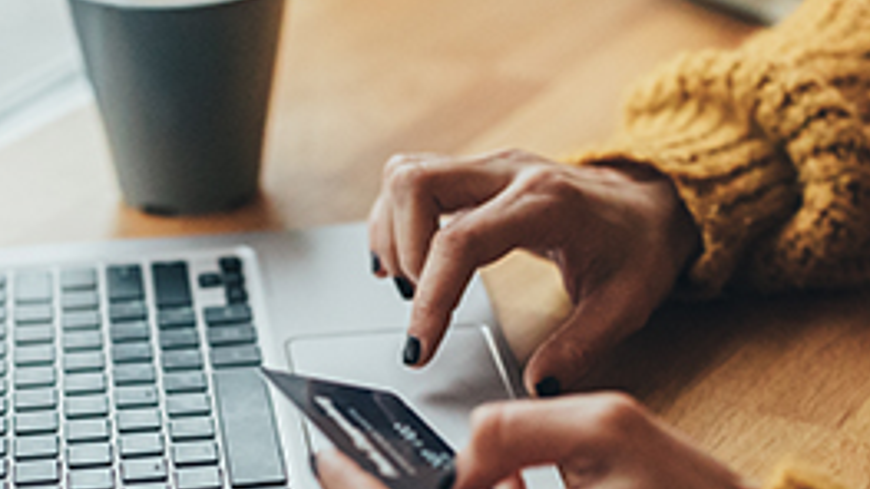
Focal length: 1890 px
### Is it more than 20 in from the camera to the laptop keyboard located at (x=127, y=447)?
yes

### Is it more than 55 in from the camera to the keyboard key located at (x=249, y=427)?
no

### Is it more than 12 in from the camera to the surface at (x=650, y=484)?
yes

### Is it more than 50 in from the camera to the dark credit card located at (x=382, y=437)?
no

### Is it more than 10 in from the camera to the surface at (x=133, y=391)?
yes

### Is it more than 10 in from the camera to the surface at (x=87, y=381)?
yes

